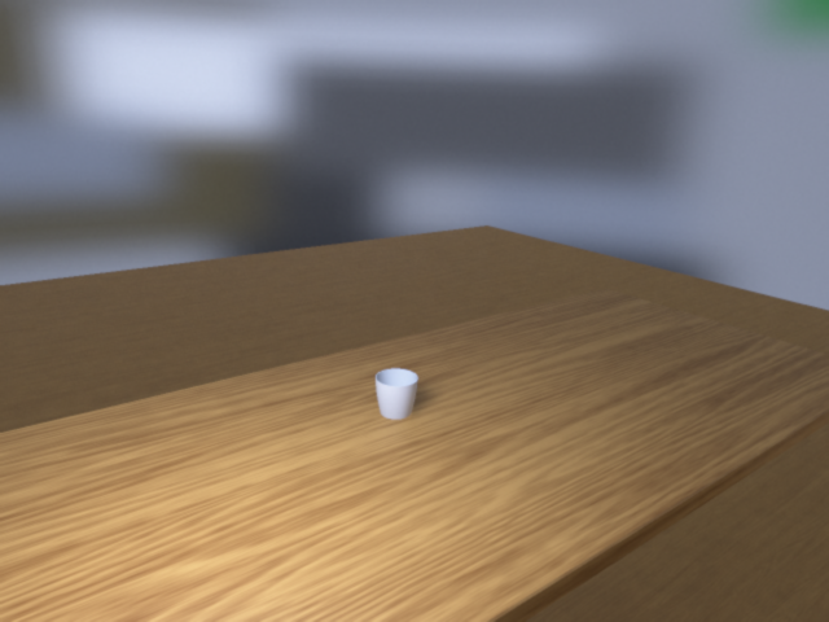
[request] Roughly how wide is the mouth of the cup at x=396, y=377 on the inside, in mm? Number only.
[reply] 60
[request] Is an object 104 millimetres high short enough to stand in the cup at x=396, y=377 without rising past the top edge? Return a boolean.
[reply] False
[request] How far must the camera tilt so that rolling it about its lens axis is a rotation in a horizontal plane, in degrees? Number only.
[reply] 71
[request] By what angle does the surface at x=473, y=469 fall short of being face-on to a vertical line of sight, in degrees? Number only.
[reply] 0
